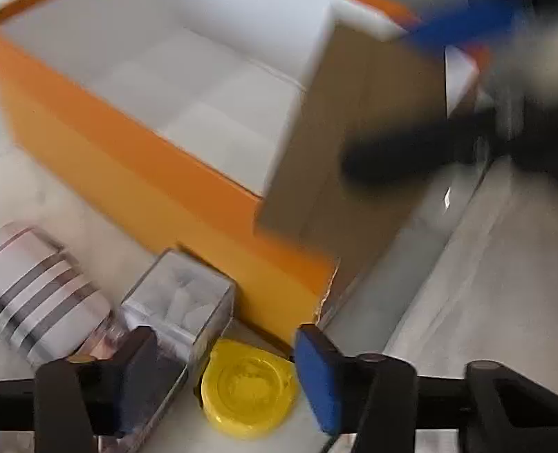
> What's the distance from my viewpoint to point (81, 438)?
0.069 meters
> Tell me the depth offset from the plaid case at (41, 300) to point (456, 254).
0.068 meters
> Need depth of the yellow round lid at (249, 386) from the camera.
0.257 meters
